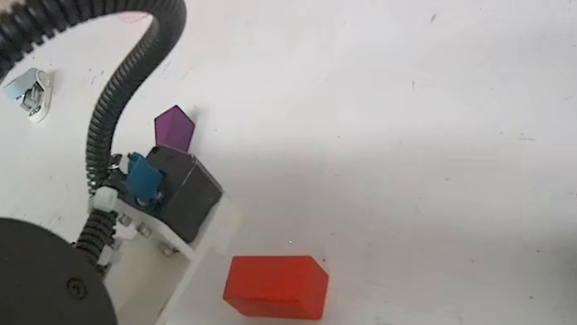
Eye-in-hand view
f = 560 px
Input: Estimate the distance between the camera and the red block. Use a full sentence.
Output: From the look of it, the red block is 347 mm from the camera.
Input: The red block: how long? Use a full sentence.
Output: The longest visible dimension of the red block is 64 mm.
